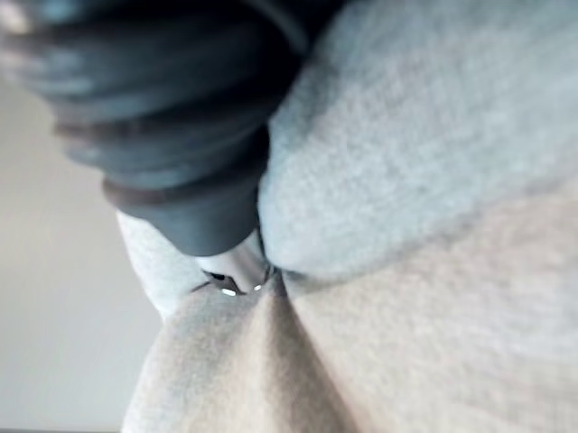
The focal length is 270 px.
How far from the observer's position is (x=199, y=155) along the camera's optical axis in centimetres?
6.1

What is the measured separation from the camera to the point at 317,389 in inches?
2.66

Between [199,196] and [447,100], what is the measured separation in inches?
2.11

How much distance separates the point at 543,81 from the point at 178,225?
0.247 feet

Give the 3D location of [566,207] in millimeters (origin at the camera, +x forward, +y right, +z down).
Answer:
(34, 36, -2)

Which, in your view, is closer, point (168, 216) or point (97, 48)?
point (97, 48)

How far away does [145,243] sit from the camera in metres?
0.09

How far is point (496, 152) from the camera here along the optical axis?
0.128 feet

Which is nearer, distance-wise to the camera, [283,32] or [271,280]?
[283,32]

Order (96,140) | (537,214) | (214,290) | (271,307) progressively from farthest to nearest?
(214,290)
(271,307)
(96,140)
(537,214)

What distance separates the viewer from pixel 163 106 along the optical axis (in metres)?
0.05

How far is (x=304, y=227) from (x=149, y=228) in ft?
0.17

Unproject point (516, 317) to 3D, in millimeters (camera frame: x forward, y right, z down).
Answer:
(41, 36, 14)

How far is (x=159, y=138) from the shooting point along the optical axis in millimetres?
57

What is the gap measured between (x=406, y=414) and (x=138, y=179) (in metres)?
0.08

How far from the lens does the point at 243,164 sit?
66 mm

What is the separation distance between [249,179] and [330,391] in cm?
5.7

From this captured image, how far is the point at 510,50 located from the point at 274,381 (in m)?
0.08

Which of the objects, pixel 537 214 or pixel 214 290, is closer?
pixel 537 214

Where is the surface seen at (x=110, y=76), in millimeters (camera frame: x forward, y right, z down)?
(48, -31, -27)

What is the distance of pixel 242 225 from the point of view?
7.6cm

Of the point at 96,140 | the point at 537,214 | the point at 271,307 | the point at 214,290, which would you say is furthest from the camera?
the point at 214,290

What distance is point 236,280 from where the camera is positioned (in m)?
0.09
